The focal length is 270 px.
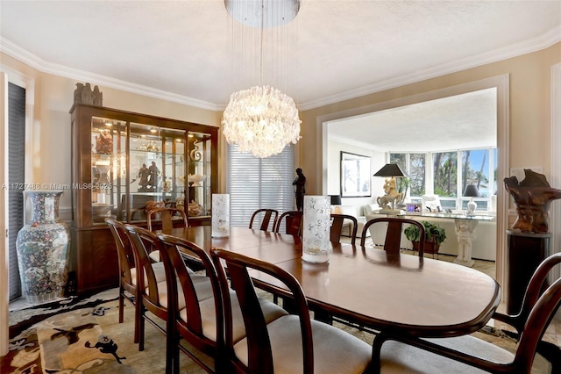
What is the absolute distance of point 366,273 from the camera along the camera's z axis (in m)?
1.39

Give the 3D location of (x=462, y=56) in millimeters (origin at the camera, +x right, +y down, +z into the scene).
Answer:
(1917, -1372, 2857)

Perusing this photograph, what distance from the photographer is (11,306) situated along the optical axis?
2654 mm

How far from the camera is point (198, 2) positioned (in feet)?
6.67

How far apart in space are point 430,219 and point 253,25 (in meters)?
4.42

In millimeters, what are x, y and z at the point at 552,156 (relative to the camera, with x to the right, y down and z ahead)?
(2486, -276, 2477)

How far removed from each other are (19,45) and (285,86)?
2821mm

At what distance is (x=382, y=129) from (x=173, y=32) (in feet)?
16.3

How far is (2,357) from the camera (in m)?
1.85

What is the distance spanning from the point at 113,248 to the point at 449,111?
18.2 feet

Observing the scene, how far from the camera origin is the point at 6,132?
6.31 feet

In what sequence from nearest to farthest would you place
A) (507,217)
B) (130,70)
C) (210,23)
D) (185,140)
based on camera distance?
(210,23) < (507,217) < (130,70) < (185,140)

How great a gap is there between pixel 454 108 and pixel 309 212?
14.1 ft

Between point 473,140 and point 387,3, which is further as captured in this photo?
point 473,140

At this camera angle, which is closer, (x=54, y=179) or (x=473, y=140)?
(x=54, y=179)

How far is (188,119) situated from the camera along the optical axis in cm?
435

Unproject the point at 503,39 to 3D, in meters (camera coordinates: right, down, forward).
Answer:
(2.09, -1.37, 2.54)

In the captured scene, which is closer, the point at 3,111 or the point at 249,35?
the point at 3,111

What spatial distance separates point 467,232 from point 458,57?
2845mm

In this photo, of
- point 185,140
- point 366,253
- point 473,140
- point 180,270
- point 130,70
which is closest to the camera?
point 180,270

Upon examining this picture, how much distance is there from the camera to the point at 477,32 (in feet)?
7.88

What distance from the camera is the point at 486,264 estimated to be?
14.2 feet

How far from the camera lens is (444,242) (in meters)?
4.85
